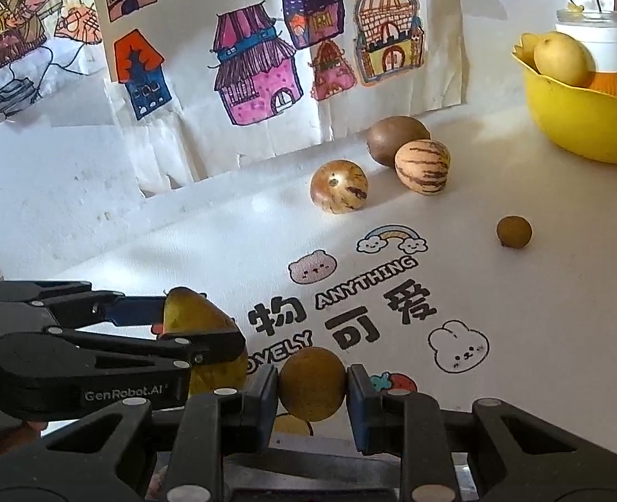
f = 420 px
Q: Could you check which is nearer to the camera, pixel (x=10, y=345) or pixel (x=106, y=254)?
A: pixel (x=10, y=345)
Q: What distance separates pixel (x=370, y=272) from the camera? [millimeters] Digits only.
A: 324
Q: Tell me the distance between pixel (x=370, y=272) and pixel (x=40, y=127). [millimeters] Digits only.
A: 319
Q: hey which is further back, pixel (x=293, y=129) or pixel (x=40, y=127)
A: pixel (x=293, y=129)
